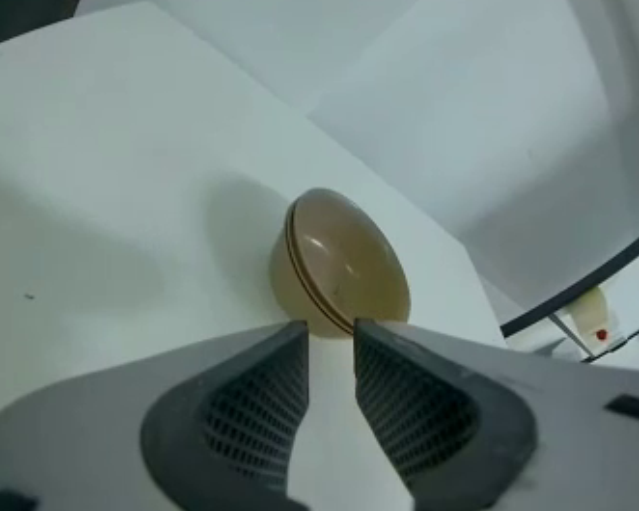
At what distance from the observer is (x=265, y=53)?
33.4cm

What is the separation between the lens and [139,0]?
263 millimetres

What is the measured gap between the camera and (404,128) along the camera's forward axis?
1.997 ft

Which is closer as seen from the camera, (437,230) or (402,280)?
(402,280)

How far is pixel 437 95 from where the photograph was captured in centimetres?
54.3

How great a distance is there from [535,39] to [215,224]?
0.732 meters

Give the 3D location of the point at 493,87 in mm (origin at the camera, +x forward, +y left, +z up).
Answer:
(522, -400, 362)

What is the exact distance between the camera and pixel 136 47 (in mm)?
212

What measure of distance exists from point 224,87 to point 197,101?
6.3 centimetres

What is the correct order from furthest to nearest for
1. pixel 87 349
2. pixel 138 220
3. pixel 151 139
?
pixel 151 139
pixel 138 220
pixel 87 349

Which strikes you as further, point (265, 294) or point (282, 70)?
point (282, 70)

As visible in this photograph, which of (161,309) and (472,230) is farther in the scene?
(472,230)

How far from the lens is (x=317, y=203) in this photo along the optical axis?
0.716 ft

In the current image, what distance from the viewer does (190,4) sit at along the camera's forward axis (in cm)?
27.6

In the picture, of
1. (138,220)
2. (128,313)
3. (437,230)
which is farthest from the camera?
(437,230)

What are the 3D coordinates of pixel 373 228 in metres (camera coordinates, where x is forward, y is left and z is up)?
(0.252, -0.047, 0.023)

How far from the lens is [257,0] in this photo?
0.280 m

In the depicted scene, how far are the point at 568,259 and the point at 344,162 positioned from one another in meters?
1.197

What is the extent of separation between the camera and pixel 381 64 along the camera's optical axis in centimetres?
49.4

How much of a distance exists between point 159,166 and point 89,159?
0.048 metres

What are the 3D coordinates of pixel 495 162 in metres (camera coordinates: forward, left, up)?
(0.682, -0.477, 0.231)

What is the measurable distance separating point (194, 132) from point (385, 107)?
480 millimetres

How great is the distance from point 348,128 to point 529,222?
28.57 inches
